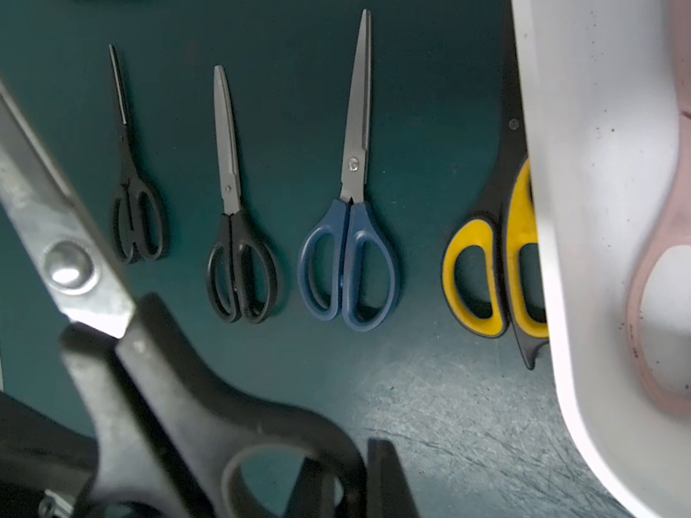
Input: Are the camera and the surface at (539, 183) separated by more than 0.35 m?
Output: Nope
Input: I need to know which is nearer the camera, the surface at (311, 160) or the surface at (383, 504). Tell me briefly.
Output: The surface at (383, 504) is closest.
Input: How far is the surface at (676, 127) from me, looking through this camera, in metres? Tell me briefly.
Output: Depth: 0.177 m.
